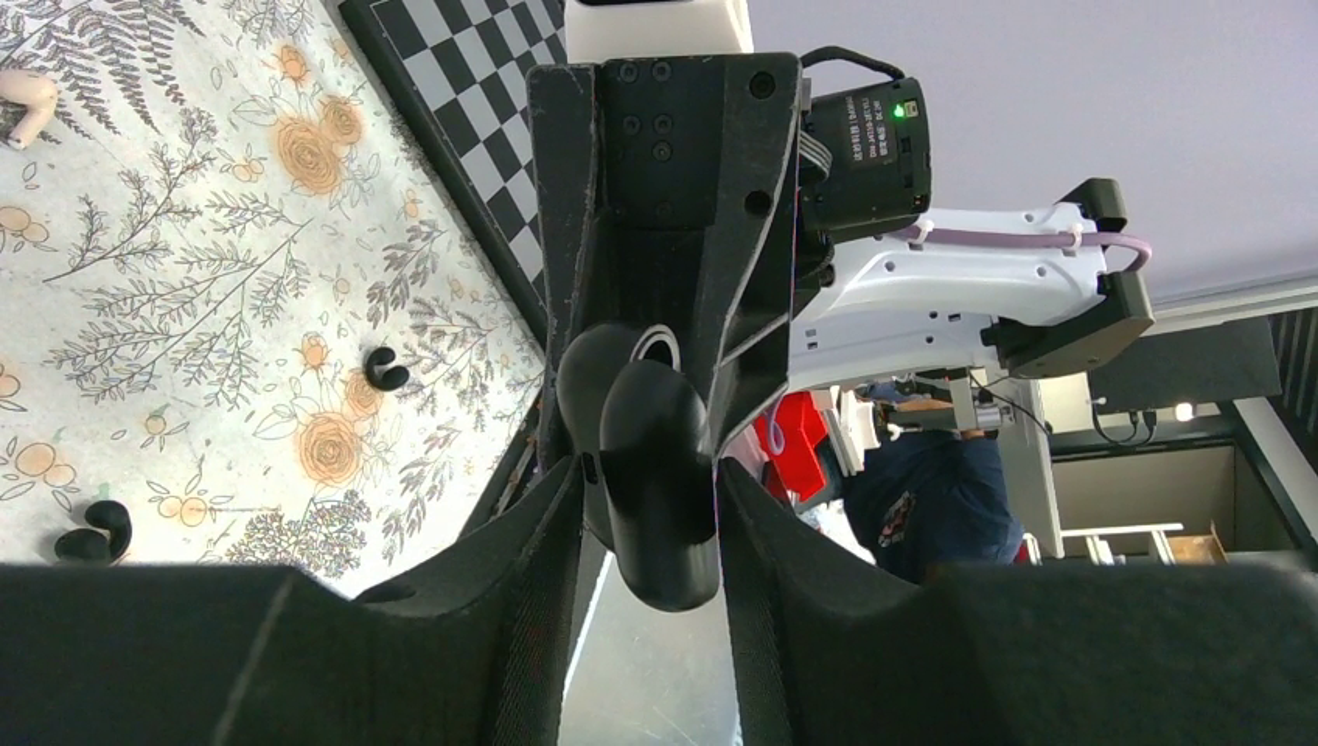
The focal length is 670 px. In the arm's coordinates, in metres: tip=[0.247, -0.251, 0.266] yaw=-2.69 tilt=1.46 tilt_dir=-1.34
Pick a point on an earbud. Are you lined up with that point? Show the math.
Earbud: at (386, 379)
Spot straight below the gripper: (73, 561)
Gap right in the image ≈ 0.119 m
Gap up in the image ≈ 0.128 m
Image right, in the arm's axes = (cos(yaw), sin(yaw)) = (cos(-2.69), sin(-2.69)) = (-0.900, -0.436)
Image up, in the arm's axes = (-sin(yaw), cos(yaw)) = (0.436, -0.900)
Move = gap right × image right + gap up × image up = 0.119 × (-0.900, -0.436) + 0.128 × (0.436, -0.900) = (-0.051, -0.167) m
Target = tip + move = (0.247, -0.251) + (-0.051, -0.167) = (0.196, -0.418) m
Length of the move = √((-0.051)² + (-0.167)²) = 0.175 m
Lined up (within 0.02 m)? 0.175 ≥ 0.02, so no
